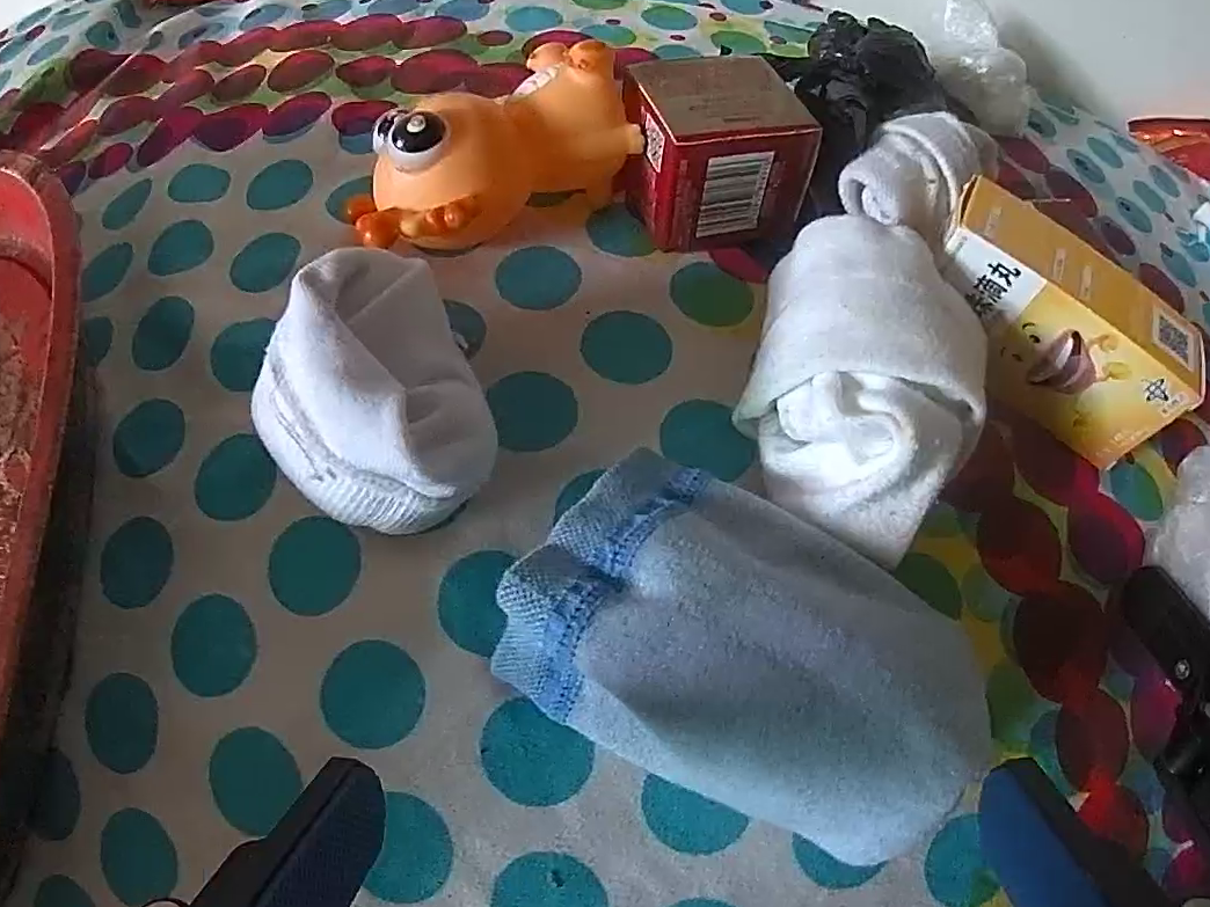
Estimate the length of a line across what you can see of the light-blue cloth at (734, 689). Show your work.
Physical size ≈ 6.0 cm
Endpoints: (681, 785), (822, 533)
Apparent size = √((822 − 681)² + (785 − 533)²) = 289 px
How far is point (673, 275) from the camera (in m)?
0.198
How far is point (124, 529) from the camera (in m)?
0.145
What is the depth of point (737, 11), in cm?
25.9
